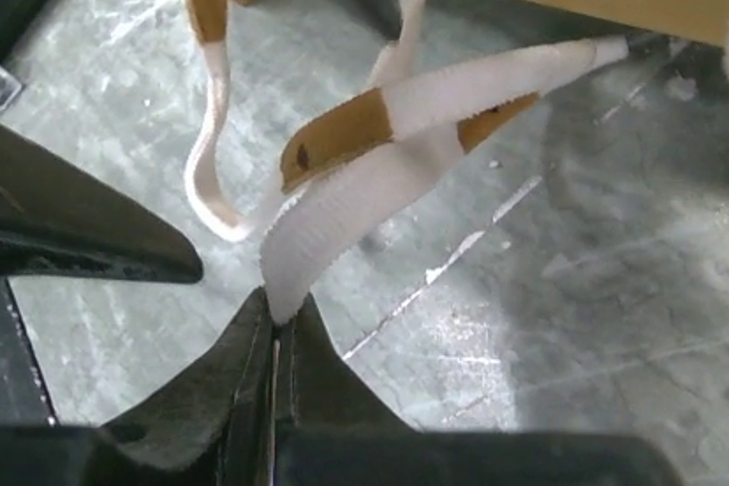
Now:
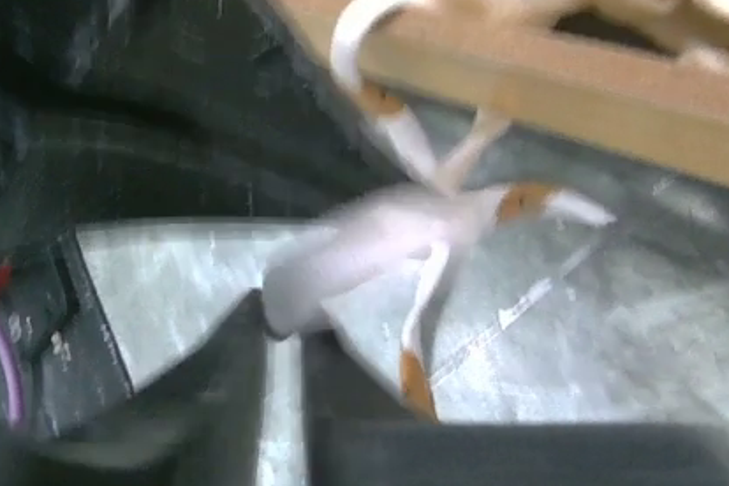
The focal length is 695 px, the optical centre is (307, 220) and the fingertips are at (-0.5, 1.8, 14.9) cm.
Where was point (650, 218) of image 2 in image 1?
[594, 152]
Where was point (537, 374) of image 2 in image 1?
[469, 340]
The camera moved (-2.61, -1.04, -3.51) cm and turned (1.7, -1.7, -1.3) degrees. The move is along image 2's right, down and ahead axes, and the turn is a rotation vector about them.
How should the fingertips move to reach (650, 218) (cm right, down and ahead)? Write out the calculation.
Same point in image 1: (594, 152)
Lens distortion: small
With the camera's turn undone = (594, 152) rotated by (-1.7, 1.7, 1.3) degrees = (619, 179)
Shift in y = 179 − 218 = -39 px
Pixels from centre = 179 − 220 = -41 px
Depth = (focal length × move down − pixels from centre × move ahead) ÷ shift = (695 × (-1.04) − (-41) × (-3.51)) ÷ (-39) = (-722.8 − 143.91) ÷ (-39) = -866.71 ÷ (-39) = 22.2 cm
Right of the camera = (x − centre x) × depth ÷ focal length = (650 − 307) × 22.2 ÷ 695 = 11.0 cm
Down from the camera = (y − centre y) × depth ÷ focal length = (218 − 220) × 22.2 ÷ 695 = -0.1 cm
Offset = (right, down, depth) − fingertips = (11.0, -0.1, 22.2) − (-0.5, 1.8, 14.9) = (11.5, -1.9, 7.3) cm
Between the fingers? no
